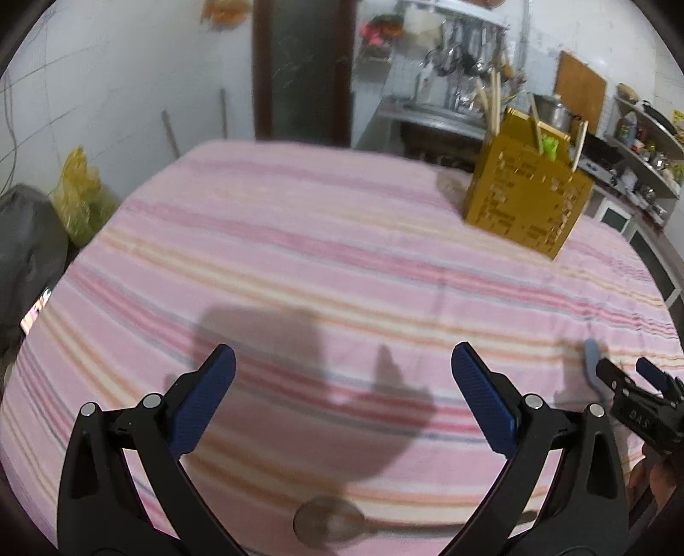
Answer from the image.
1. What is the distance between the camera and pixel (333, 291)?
~222 mm.
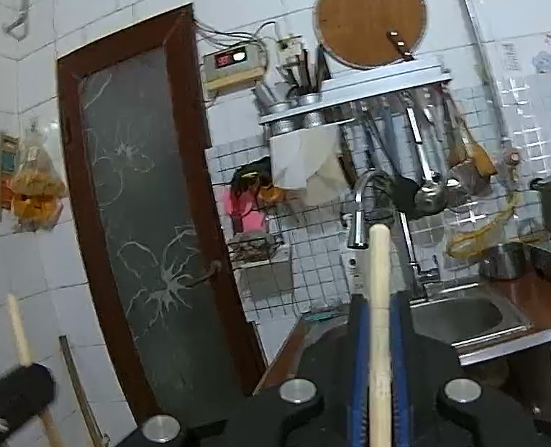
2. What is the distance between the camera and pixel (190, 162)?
~1509 mm.
